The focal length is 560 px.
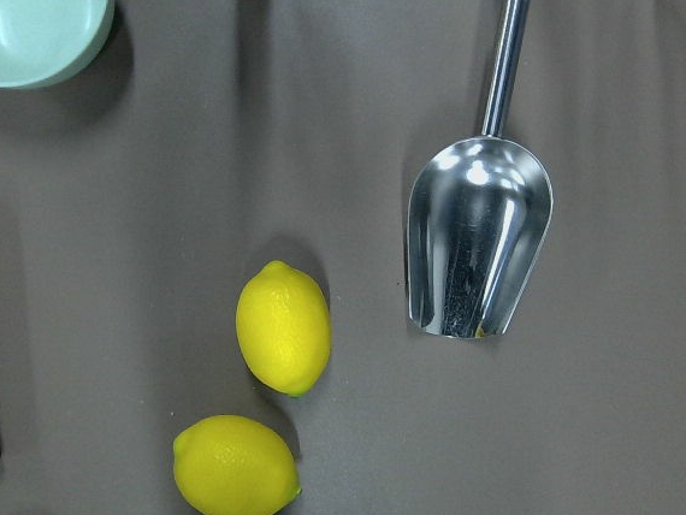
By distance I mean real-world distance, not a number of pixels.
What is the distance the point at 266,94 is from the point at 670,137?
0.304 metres

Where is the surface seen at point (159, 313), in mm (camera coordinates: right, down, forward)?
(-138, 42, 417)

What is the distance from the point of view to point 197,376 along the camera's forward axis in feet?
1.374

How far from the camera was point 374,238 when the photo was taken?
16.47 inches

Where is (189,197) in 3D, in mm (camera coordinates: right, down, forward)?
(-115, -45, 415)

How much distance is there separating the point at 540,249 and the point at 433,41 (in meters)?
0.175

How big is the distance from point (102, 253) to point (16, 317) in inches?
3.21

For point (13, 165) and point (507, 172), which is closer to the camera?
point (507, 172)

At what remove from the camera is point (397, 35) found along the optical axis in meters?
0.413

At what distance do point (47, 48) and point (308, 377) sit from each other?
304 mm

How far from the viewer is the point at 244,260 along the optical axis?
0.417 m

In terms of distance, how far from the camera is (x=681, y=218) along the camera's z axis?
421mm

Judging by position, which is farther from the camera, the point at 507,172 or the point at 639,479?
the point at 639,479

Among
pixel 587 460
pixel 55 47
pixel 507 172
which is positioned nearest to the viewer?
pixel 507 172

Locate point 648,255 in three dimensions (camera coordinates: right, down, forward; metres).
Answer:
(0.229, -0.001, 0.422)

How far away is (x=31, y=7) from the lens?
399mm

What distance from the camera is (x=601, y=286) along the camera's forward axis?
42.2 centimetres

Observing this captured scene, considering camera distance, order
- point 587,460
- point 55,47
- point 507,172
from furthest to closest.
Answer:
point 587,460 > point 55,47 > point 507,172

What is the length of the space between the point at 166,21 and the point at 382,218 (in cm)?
21.8

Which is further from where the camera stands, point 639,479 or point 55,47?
point 639,479

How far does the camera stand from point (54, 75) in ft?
1.190

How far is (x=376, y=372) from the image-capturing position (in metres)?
0.422

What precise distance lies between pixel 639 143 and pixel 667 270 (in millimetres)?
97
